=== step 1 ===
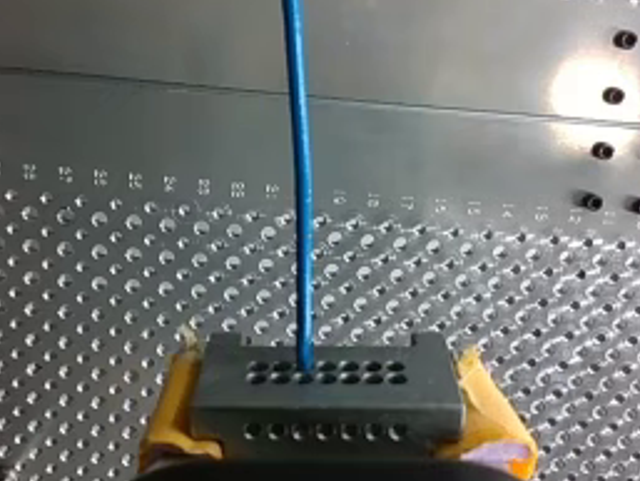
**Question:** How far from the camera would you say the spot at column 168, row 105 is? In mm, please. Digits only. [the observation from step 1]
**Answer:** 426

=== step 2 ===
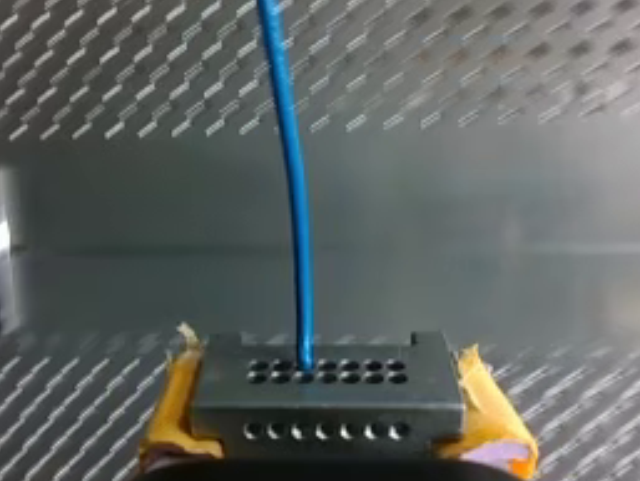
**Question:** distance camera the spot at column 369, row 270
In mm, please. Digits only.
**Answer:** 422

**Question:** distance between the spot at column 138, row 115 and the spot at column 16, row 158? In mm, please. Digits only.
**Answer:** 82

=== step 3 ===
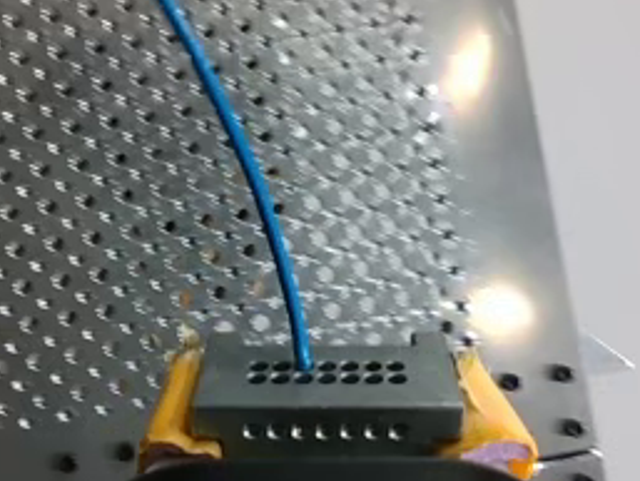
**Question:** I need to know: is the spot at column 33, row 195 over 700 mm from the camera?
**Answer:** No

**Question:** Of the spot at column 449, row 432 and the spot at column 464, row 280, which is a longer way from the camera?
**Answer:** spot at column 464, row 280

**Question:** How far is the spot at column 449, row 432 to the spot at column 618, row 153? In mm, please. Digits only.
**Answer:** 372

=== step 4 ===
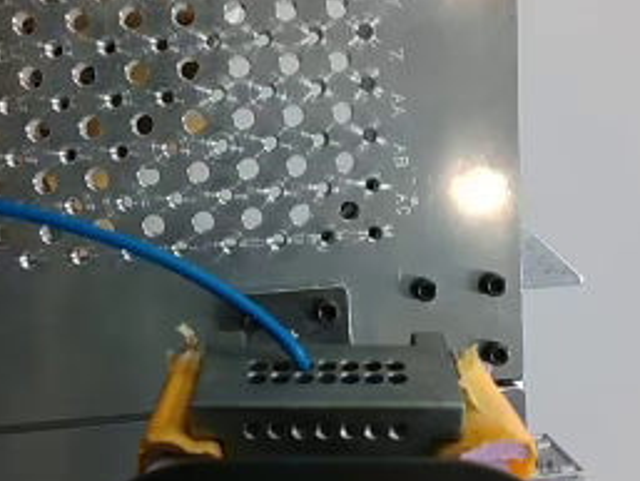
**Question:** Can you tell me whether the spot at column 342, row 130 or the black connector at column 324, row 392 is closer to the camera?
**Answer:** black connector at column 324, row 392

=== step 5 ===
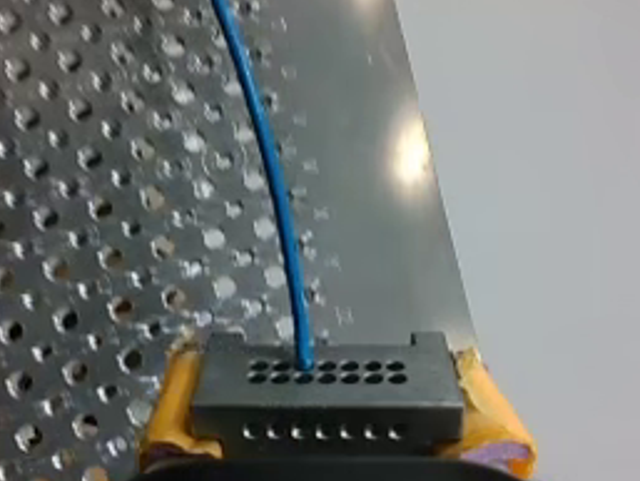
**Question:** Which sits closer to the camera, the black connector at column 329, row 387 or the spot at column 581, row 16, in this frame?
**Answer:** black connector at column 329, row 387

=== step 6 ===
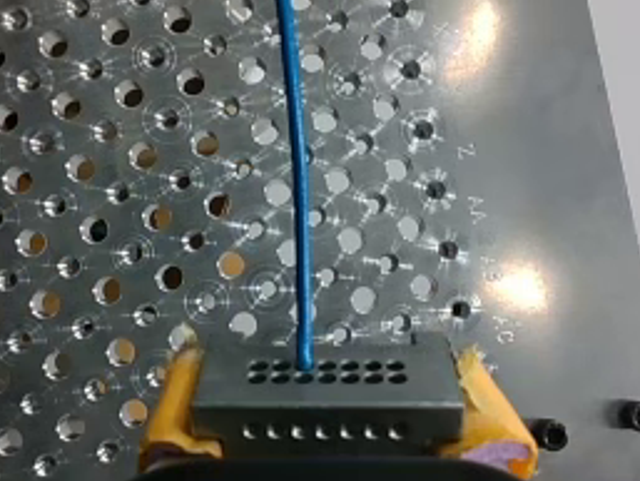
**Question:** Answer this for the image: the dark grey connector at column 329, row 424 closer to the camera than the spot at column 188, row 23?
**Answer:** Yes

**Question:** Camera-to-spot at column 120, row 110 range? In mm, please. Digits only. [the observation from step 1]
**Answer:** 426

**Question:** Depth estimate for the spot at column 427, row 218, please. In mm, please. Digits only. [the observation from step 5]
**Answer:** 299

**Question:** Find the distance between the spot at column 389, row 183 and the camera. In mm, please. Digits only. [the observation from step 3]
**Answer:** 414

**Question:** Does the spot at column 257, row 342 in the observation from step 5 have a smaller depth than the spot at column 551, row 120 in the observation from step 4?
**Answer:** Yes

